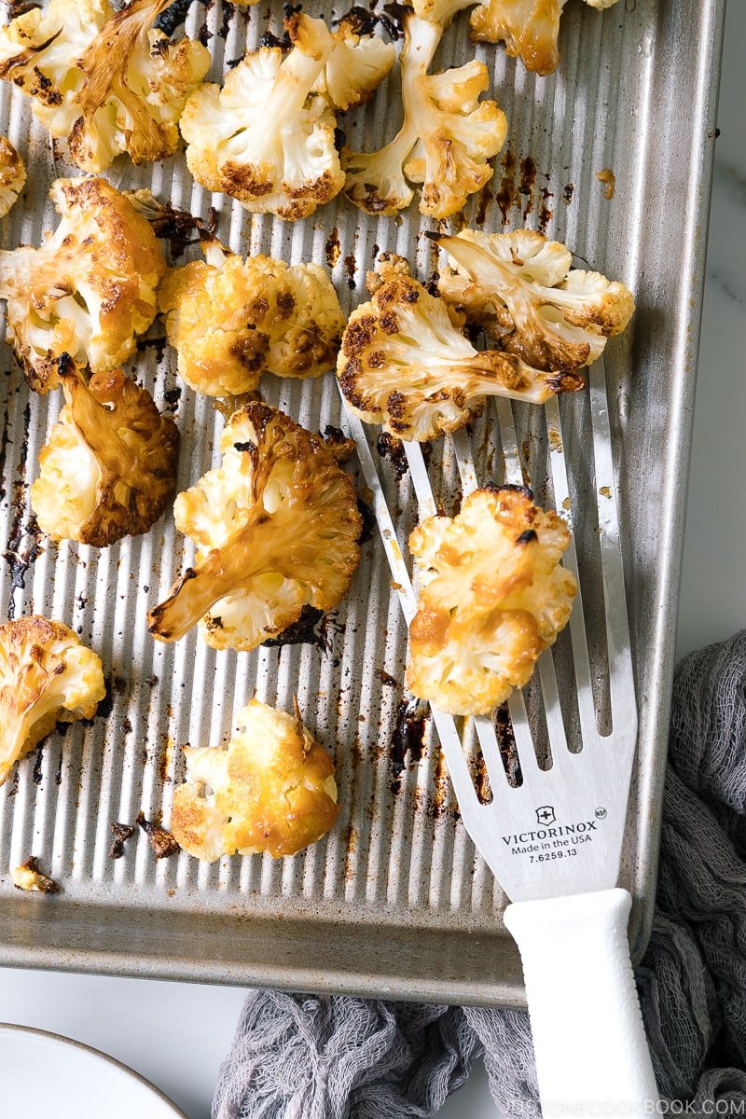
Input: Report the point-to-point distance between the roasted cauliflower floret @ (x=426, y=365) and the metal spatula @ (x=555, y=804). (Unit: cm)
Output: 12.9
Input: Between point (x=379, y=937) and point (x=252, y=721), what's the distance (cm)?
Output: 7.6
Input: What is the distance between the camera and the roasted cauliflower floret @ (x=426, y=365) (cm)?
Output: 40.4
Input: Estimate depth: the metal spatula @ (x=555, y=804). (Unit: cm)
Output: 40.6
Input: Any idea how far point (x=175, y=747) is from point (x=294, y=876) (cm)?
Output: 5.3
Input: What's the depth of point (x=252, y=721) in this frame (cm)?
Output: 41.9
